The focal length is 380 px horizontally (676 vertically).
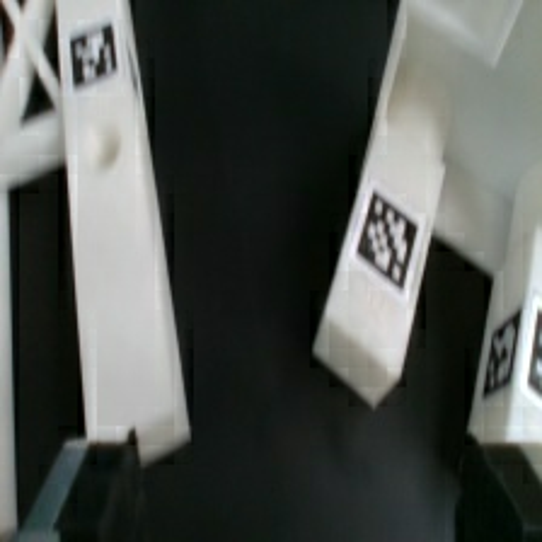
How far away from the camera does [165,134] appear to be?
20.6 cm

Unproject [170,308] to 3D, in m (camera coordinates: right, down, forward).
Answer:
(-0.047, 0.011, 0.172)

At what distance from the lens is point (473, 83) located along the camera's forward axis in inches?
6.61

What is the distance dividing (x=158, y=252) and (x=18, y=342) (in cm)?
7.0

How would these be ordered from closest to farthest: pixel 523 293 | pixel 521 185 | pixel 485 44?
pixel 485 44 → pixel 523 293 → pixel 521 185

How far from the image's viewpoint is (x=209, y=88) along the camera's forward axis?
21.5cm

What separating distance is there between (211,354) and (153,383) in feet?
0.12

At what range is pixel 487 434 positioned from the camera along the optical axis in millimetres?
151

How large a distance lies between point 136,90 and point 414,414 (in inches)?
6.18

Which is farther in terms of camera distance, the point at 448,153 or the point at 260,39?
the point at 260,39

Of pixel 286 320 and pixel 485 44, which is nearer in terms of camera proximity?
pixel 485 44

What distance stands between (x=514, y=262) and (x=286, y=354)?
10.4 cm

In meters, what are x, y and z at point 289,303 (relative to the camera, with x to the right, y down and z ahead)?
(0.007, 0.010, 0.180)

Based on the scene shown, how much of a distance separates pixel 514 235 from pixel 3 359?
0.760ft

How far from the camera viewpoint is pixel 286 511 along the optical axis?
156 millimetres

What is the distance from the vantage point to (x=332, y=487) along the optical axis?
0.521 feet

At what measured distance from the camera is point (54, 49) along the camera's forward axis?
0.21m

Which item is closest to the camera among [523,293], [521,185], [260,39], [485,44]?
[485,44]

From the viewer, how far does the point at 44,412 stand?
6.51 inches

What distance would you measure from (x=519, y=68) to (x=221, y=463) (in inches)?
5.95

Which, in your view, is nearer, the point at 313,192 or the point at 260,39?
the point at 313,192

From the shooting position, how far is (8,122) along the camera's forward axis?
194mm

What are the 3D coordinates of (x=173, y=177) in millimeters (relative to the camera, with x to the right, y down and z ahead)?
(-53, -26, 198)
